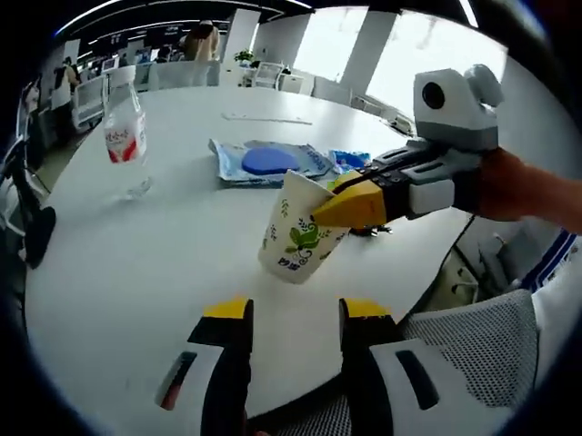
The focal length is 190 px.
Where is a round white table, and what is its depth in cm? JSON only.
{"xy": [136, 272], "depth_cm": 13.6}
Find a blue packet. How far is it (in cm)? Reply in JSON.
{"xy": [269, 163], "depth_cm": 31.2}
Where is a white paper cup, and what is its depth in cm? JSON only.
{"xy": [296, 241], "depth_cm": 14.3}
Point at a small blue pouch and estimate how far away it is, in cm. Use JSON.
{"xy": [350, 159], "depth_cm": 41.5}
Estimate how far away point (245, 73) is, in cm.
261.6
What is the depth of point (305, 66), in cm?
322.6
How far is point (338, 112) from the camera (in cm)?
94.3
